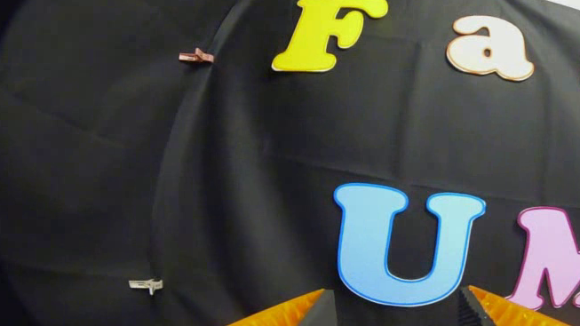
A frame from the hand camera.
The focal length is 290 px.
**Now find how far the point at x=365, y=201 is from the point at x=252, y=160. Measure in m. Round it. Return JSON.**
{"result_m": 0.30}

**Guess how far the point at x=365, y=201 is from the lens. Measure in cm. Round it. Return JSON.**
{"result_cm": 59}

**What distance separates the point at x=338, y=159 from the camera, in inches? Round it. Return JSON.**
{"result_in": 25}

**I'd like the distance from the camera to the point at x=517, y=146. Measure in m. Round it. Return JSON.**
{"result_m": 0.49}

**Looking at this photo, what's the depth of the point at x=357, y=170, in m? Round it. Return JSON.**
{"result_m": 0.62}

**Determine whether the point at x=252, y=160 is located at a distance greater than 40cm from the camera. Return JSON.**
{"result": true}

